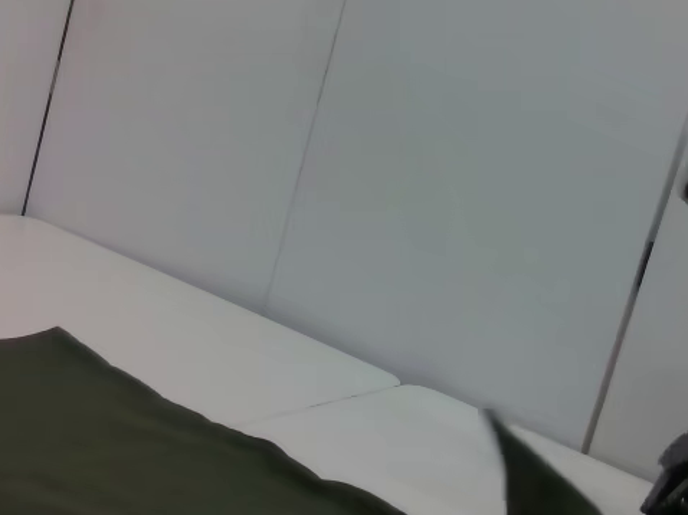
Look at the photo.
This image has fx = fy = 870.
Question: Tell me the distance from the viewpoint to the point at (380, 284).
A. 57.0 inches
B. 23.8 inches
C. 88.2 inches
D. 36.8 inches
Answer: D

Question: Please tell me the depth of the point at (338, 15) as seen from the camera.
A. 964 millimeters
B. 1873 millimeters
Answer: A

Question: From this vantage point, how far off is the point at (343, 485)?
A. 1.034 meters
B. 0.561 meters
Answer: B

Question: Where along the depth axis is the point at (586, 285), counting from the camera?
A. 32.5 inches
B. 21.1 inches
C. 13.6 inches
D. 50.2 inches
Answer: A

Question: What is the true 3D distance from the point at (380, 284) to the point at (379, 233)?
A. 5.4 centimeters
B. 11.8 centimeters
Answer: A

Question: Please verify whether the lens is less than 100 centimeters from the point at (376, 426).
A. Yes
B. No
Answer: A

